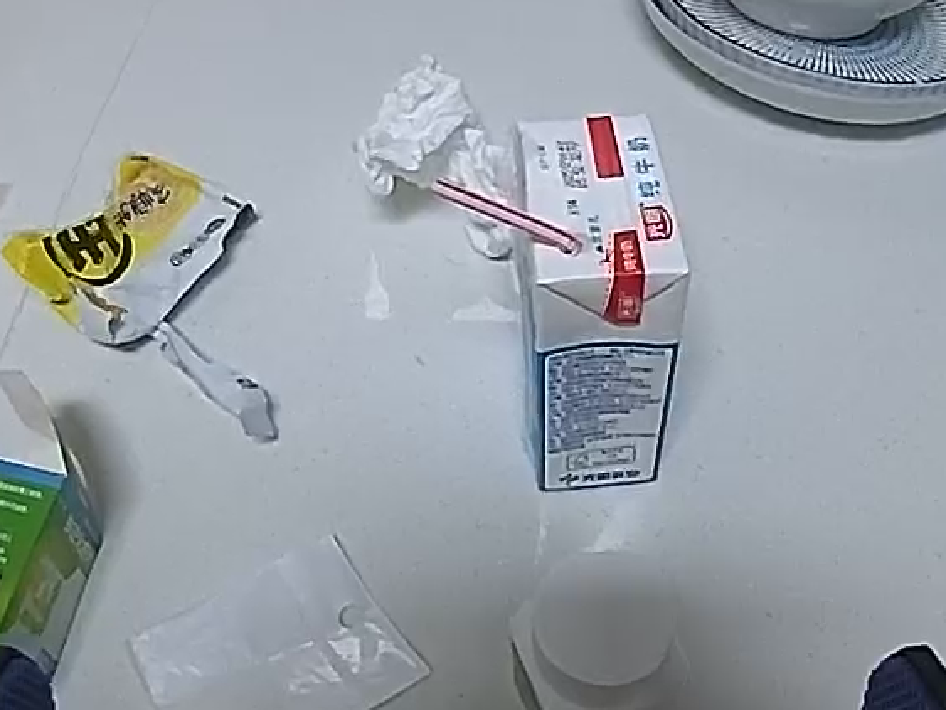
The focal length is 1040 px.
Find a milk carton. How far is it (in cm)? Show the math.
Location: (606, 312)
Edges: (523, 306), (686, 296)
Span in the image = sqrt((686 - 523)**2 + (306 - 296)**2) = 163 px
Actual span ~ 4.3 cm
Distance = focal length * actual span / span in the image = 1040 * 4.3 / 163 = 27.4 cm
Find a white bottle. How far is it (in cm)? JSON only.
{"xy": [596, 631], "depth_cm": 24.8}
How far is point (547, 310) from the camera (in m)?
0.272
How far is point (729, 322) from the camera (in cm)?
38.6
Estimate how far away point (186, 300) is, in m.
0.407
